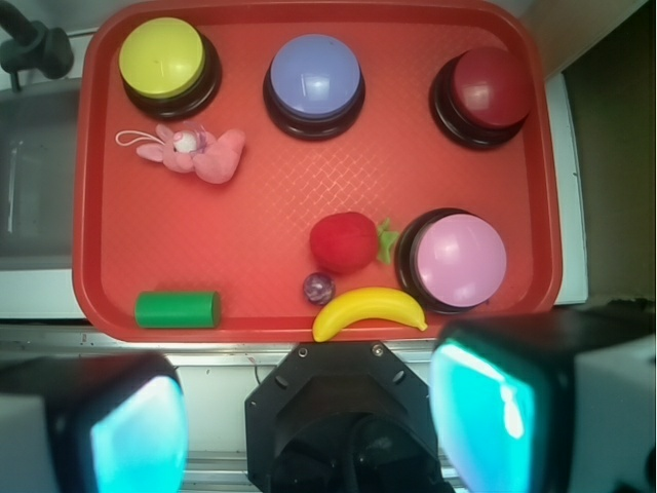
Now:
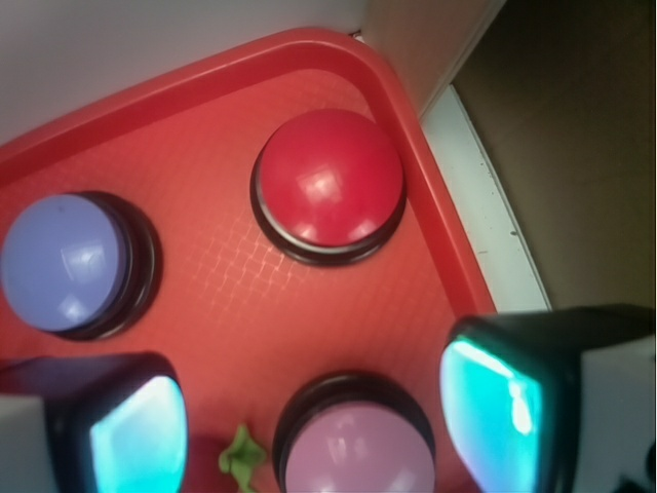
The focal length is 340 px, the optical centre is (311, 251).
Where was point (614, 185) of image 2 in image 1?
[644, 142]
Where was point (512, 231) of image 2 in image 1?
[574, 172]
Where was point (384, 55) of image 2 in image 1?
[532, 39]
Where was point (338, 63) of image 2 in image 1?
[503, 32]
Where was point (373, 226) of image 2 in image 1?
[509, 122]
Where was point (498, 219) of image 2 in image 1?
[567, 162]
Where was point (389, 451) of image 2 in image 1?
[482, 248]
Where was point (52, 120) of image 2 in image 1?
out of view
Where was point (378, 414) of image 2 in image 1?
[481, 226]
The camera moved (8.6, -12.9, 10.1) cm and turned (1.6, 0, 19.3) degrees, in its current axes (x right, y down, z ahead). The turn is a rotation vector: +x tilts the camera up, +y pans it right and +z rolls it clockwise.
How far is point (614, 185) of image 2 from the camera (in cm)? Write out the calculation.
In image 1: (644, 142)
Lens distortion: too large to triangulate
Depth by eye ≈ 13.3 cm
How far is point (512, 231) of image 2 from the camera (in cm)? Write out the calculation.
In image 1: (574, 172)
Lens distortion: too large to triangulate
Depth by eye ≈ 20.1 cm
